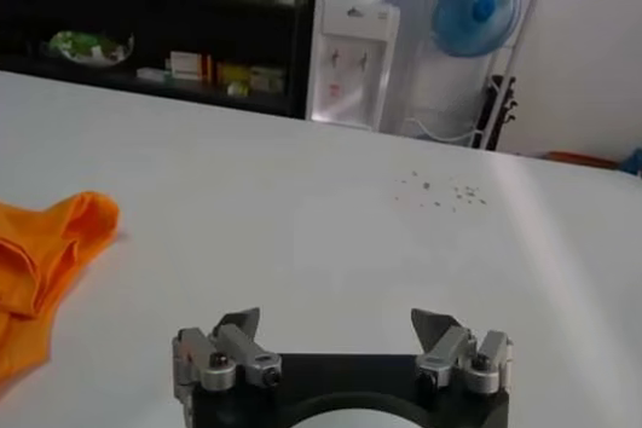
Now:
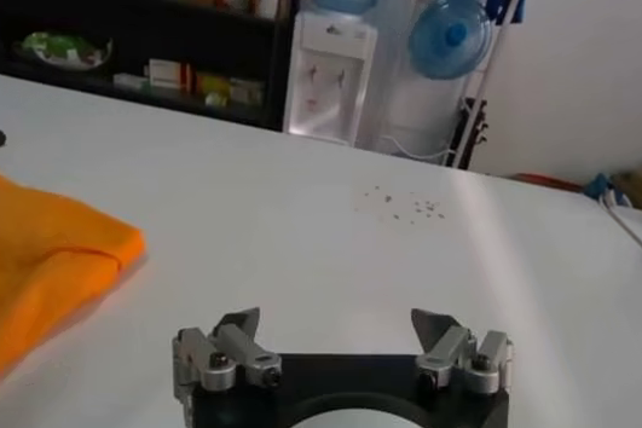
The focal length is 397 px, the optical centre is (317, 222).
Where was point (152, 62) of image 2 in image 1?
[174, 55]
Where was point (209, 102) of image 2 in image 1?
[231, 92]
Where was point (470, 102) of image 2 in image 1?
[498, 79]
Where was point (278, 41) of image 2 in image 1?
[299, 27]
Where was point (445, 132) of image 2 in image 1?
[472, 112]
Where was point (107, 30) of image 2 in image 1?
[127, 26]
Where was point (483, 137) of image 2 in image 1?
[511, 115]
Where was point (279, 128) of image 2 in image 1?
[302, 116]
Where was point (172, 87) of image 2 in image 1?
[193, 79]
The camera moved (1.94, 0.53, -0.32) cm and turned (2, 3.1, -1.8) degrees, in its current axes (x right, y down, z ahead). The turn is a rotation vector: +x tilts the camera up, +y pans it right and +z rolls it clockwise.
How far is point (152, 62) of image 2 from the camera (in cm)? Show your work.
Same point in image 1: (174, 55)
Lens distortion: small
With the camera's turn undone = (174, 55) rotated by (-2, -3.1, 1.8) degrees = (157, 63)
Shift in x = 157 - 152 = 5 px, too small to triangulate
Depth by eye: about 177.6 cm
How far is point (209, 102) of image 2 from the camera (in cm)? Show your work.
Same point in image 1: (231, 92)
Lens distortion: small
With the camera's turn undone = (231, 92) rotated by (-2, -3.1, 1.8) degrees = (213, 103)
Shift in x = 213 - 209 = 4 px, too small to triangulate
Depth by eye: about 169.3 cm
